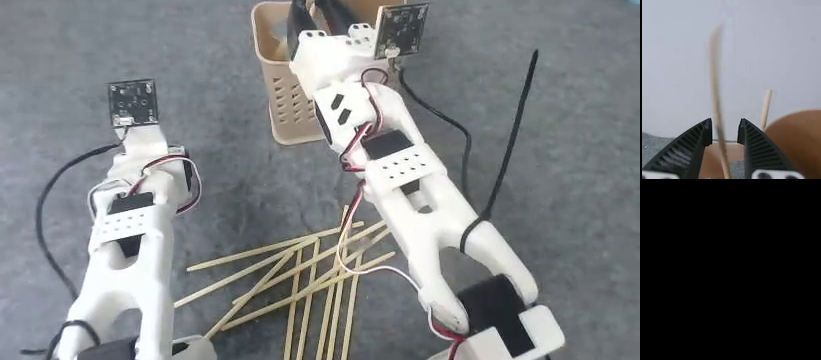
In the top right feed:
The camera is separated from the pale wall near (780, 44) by 30.2 centimetres.
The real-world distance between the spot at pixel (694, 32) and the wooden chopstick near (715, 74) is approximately 10.1 centimetres.
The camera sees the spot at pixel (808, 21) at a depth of 26.9 centimetres.
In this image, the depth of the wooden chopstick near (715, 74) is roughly 38.4 centimetres.
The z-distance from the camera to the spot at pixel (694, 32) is 35.3 centimetres.
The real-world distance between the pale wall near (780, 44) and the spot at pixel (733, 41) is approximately 8.9 centimetres.
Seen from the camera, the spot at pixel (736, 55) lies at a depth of 34.3 centimetres.
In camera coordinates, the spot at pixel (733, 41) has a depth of 33.0 centimetres.
